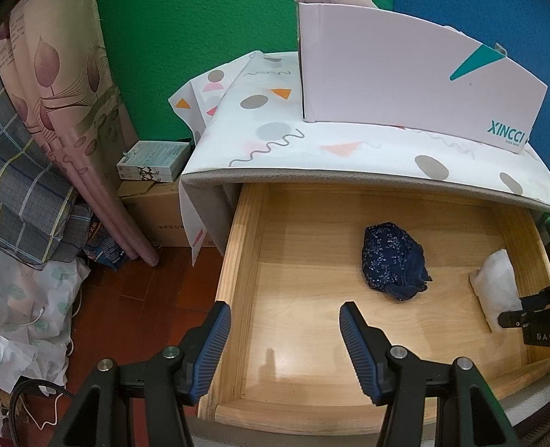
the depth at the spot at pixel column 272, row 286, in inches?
About 10.3 in
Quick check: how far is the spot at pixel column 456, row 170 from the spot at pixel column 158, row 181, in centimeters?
About 59.8 cm
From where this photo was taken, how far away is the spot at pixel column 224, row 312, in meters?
About 0.103 m
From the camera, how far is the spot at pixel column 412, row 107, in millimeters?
About 177 mm
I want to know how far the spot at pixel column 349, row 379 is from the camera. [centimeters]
About 19.1 cm
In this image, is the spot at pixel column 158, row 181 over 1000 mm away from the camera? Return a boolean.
False
